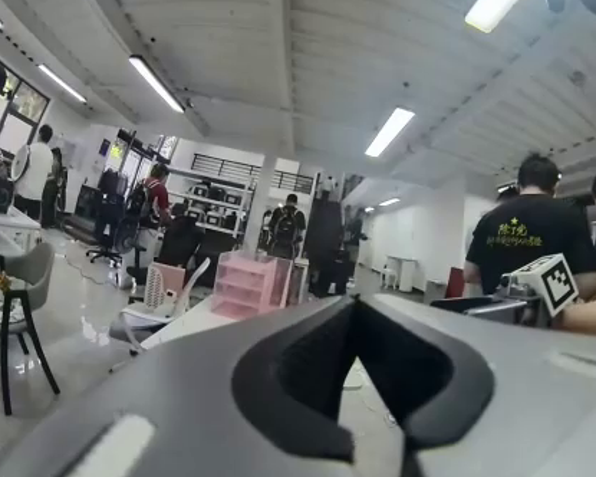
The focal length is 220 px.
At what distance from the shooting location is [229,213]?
3.825m

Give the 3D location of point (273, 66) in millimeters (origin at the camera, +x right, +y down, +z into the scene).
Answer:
(-360, -1846, 1943)

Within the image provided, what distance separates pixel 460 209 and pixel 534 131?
1.878 m

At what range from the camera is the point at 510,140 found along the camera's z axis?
1783 mm

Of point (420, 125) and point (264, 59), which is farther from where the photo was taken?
point (420, 125)

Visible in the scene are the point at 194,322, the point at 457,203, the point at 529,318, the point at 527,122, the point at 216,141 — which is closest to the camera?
the point at 529,318

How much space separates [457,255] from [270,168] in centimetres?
384.2

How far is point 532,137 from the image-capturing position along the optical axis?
5.017 feet

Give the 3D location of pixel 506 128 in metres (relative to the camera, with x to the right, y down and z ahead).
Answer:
(2.515, -1.251, 1.631)

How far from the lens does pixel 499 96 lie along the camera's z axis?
110.7cm

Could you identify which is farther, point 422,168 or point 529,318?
point 422,168

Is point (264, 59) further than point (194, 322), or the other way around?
point (264, 59)

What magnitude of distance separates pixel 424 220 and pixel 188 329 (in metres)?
4.697

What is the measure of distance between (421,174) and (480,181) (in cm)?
120.9

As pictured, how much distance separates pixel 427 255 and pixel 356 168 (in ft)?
7.759

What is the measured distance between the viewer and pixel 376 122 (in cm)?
252.5

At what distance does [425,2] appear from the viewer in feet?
2.408

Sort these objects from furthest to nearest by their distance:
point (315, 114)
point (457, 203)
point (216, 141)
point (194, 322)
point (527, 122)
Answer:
point (216, 141) > point (457, 203) > point (315, 114) > point (527, 122) > point (194, 322)

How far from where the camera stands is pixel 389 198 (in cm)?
486.8

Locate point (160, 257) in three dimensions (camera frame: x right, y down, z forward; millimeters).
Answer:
(-1304, 221, 2006)

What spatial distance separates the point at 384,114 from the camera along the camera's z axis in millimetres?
2266

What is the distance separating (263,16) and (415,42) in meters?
1.347

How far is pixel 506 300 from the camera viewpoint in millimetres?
216
